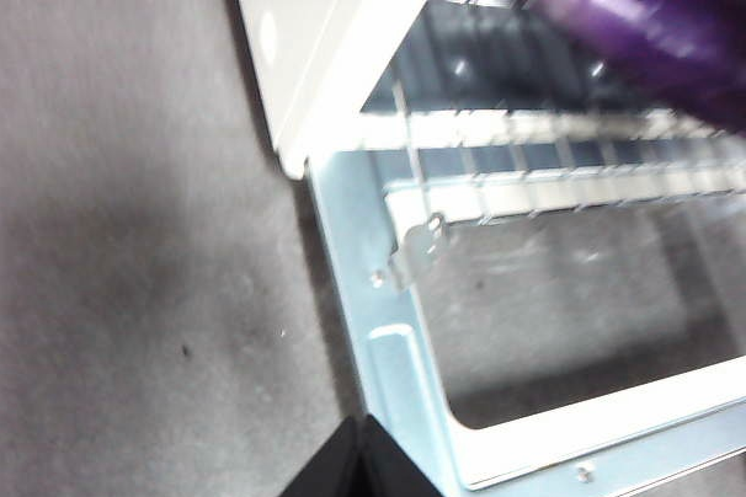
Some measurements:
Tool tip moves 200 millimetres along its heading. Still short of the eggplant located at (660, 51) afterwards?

No.

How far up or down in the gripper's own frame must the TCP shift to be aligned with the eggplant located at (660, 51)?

Up: 86 millimetres.

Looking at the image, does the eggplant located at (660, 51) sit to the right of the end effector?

Yes.

